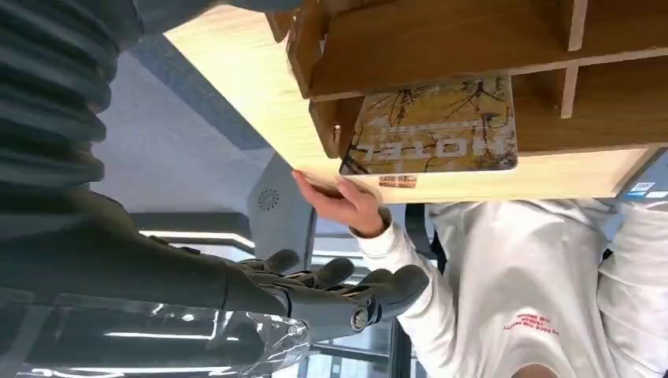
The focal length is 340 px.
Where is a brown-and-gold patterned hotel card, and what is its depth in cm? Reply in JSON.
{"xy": [432, 127], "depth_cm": 11.5}
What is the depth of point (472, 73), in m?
0.123
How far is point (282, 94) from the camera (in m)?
0.342
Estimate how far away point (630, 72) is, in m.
0.130
